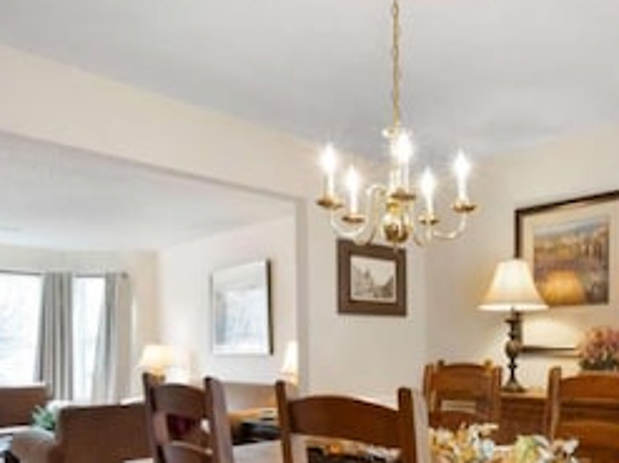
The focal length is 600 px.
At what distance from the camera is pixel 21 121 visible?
2.98 metres

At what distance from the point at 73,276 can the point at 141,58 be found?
18.1 ft

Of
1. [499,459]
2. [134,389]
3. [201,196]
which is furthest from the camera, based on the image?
[134,389]

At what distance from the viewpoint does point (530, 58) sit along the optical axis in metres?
2.58

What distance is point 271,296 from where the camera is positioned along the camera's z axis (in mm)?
5620

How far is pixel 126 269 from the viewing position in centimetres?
806

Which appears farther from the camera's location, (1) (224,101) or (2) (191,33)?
(1) (224,101)

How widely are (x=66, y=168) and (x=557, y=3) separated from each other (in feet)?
10.6

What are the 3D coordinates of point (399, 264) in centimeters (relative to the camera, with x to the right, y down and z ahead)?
(66, 24, 413)

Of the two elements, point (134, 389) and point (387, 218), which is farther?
point (134, 389)

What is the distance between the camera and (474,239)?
3806 millimetres

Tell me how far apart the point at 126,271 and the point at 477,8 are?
652 centimetres

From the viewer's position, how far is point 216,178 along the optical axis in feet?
11.4

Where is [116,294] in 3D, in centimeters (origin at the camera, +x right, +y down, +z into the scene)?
(-215, 85, 792)

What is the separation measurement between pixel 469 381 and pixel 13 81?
7.38 ft

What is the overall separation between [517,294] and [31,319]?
636cm

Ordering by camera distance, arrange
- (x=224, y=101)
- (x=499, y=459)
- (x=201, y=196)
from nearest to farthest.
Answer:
(x=499, y=459) < (x=224, y=101) < (x=201, y=196)

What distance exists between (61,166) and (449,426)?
3117mm

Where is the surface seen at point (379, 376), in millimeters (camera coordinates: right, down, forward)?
(498, 989, 3928)

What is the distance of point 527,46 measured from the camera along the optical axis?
249 cm

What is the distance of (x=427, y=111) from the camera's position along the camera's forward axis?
322 centimetres

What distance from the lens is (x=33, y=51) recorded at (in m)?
3.03
